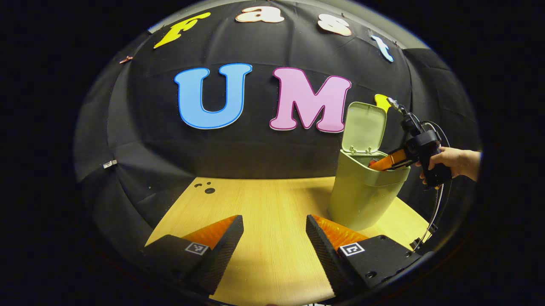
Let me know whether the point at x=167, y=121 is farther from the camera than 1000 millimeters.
no
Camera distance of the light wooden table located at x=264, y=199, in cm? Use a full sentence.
The light wooden table located at x=264, y=199 has a depth from the camera of 56.2 centimeters.
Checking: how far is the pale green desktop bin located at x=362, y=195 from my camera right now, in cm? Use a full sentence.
The pale green desktop bin located at x=362, y=195 sits 30.2 centimeters from the camera.
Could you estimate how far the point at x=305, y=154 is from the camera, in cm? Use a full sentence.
The point at x=305, y=154 lies at roughly 63.3 centimeters from the camera.
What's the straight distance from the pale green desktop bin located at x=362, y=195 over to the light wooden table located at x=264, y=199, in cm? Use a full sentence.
The light wooden table located at x=264, y=199 lies at a distance from the pale green desktop bin located at x=362, y=195 of about 39.3 centimeters.
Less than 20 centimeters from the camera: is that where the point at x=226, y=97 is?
no
